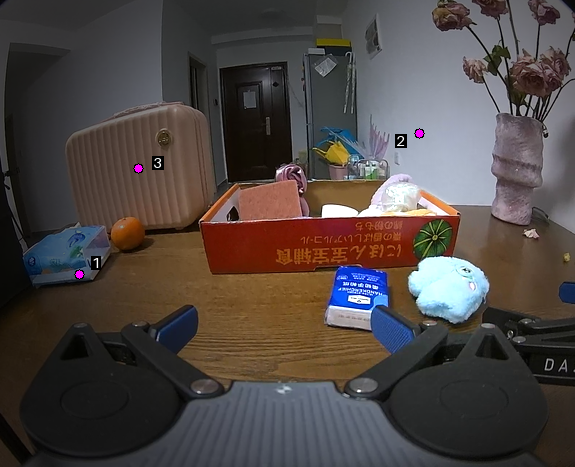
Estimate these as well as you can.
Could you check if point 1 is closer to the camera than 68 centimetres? yes
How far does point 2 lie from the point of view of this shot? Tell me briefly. Estimated at 136.5 centimetres.
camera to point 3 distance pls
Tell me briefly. Approximately 43.4 centimetres.
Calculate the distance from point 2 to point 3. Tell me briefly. Close to 146.8 centimetres.
